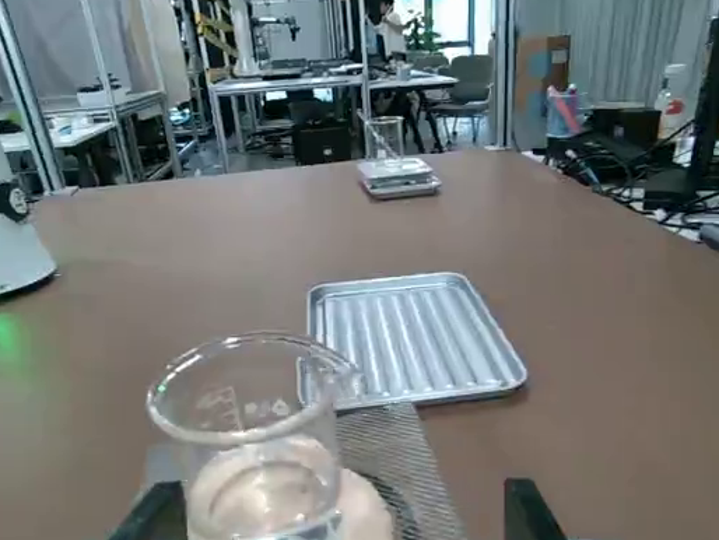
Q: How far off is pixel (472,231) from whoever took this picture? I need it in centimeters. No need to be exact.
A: 87 centimeters from the camera.
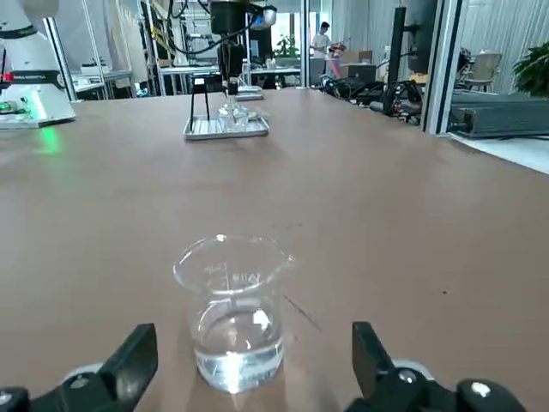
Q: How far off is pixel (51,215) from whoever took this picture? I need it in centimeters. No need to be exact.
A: 41 centimeters from the camera.
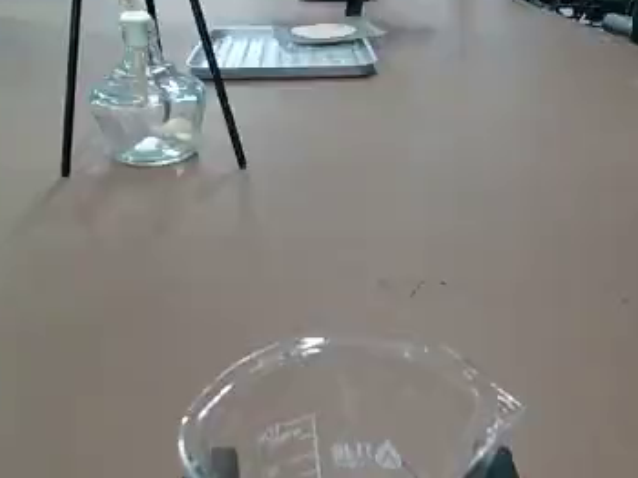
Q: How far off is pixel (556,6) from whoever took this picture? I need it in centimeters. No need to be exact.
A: 126 centimeters from the camera.
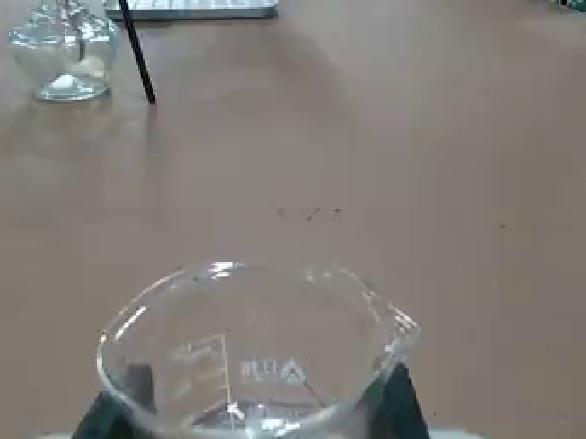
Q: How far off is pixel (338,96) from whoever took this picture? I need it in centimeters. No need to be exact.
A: 49 centimeters from the camera.
